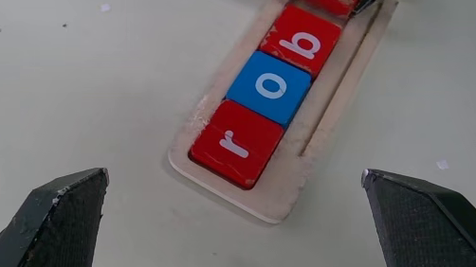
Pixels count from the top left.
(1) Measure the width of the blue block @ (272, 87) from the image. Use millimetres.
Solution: 32mm
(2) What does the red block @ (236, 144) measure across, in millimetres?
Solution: 31mm
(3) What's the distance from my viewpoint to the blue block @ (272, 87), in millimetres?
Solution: 176mm
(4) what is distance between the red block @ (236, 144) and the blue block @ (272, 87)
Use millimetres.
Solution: 34mm
